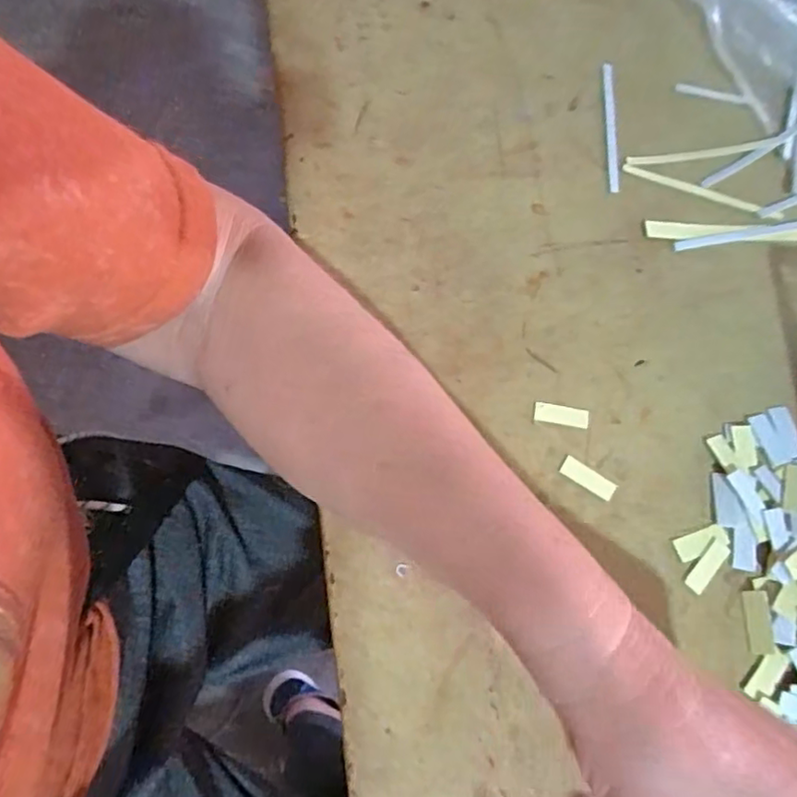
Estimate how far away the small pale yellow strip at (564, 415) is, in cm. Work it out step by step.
Edges: (533, 411), (589, 420)
Physical span ≈ 2.9 cm
Span in the image = √((589 - 533)² + (420 - 411)²) = 57 px
Focal length ≈ 630 px
Distance = focal length · physical span / span in the image = 630 · 2.9 / 57 = 32.1 cm
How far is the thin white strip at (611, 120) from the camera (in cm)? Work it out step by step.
Edges: (607, 62), (614, 194)
Physical span ≈ 7.8 cm
Span in the image = √((614 - 607)² + (194 - 62)²) = 132 px
Distance = focal length · physical span / span in the image = 630 · 7.8 / 132 = 37.2 cm
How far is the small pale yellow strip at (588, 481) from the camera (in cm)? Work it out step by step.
Edges: (562, 462), (613, 495)
Physical span ≈ 3.0 cm
Span in the image = √((613 - 562)² + (495 - 462)²) = 61 px
Distance = focal length · physical span / span in the image = 630 · 3.0 / 61 = 31.0 cm
